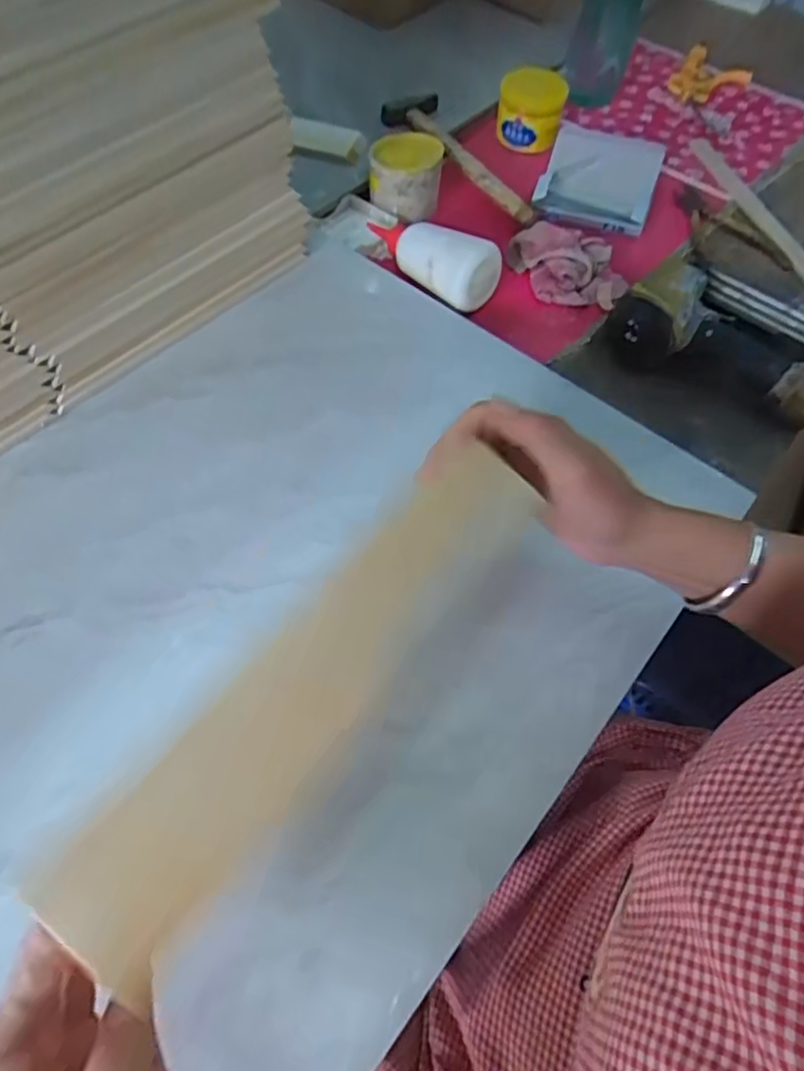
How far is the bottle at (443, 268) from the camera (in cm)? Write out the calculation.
Edges: (367, 227), (502, 267)
Actual span ≈ 14.4 cm
Apparent span = √((502 - 367)² + (267 - 227)²) = 141 px
Focal length ≈ 620 px
Depth = focal length × actual span / apparent span = 620 × 14.4 / 141 = 63.3 cm
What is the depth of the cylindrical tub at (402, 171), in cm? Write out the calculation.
Edges: (408, 131), (407, 223)
Actual span ≈ 10.3 cm
Apparent span = √((408 - 407)² + (223 - 131)²) = 92 px
Depth = focal length × actual span / apparent span = 620 × 10.3 / 92 = 69.4 cm
